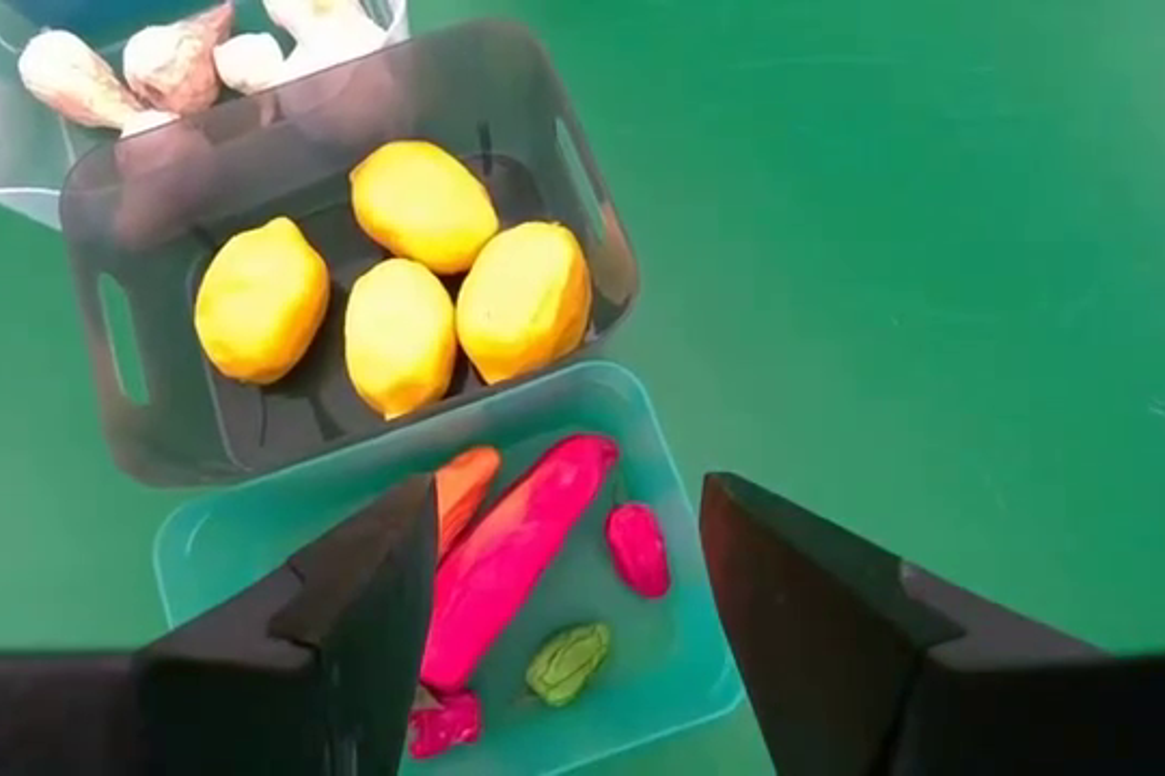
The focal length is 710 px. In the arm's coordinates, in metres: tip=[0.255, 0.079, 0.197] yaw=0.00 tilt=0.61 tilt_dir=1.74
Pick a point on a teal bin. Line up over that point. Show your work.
Teal bin: at (667, 682)
Going straight down, the gripper lands at: (589, 544)
Gap right in the image ≈ 0.032 m
Gap up in the image ≈ -0.057 m
Image right, in the arm's axes = (cos(yaw), sin(yaw)) = (cos(0.00), sin(0.00)) = (1.000, 0.000)
Image up, in the arm's axes = (-sin(yaw), cos(yaw)) = (0.000, 1.000)
Move = gap right · image right + gap up · image up = 0.032 · (1.000, 0.000) + (-0.057) · (0.000, 1.000) = (0.032, -0.057) m
New position = tip + move = (0.255, 0.079) + (0.032, -0.057) = (0.287, 0.022) m
Distance to move = √(0.032² + (-0.057)²) = 0.065 m
Lined up before the move (within 0.02 m)? 0.065 ≥ 0.02, so no
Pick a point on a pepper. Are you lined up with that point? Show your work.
Pepper: at (570, 656)
Going straight down, the gripper lands at: (589, 544)
Gap right in the image ≈ -0.008 m
Gap up in the image ≈ -0.045 m
Image right, in the arm's axes = (cos(yaw), sin(yaw)) = (cos(0.00), sin(0.00)) = (1.000, 0.000)
Image up, in the arm's axes = (-sin(yaw), cos(yaw)) = (0.000, 1.000)
Move = gap right · image right + gap up · image up = -0.008 · (1.000, 0.000) + (-0.045) · (0.000, 1.000) = (-0.008, -0.045) m
New position = tip + move = (0.255, 0.079) + (-0.008, -0.045) = (0.247, 0.034) m
Distance to move = √((-0.008)² + (-0.045)²) = 0.046 m
Lined up (within 0.02 m)? 0.046 ≥ 0.02, so no
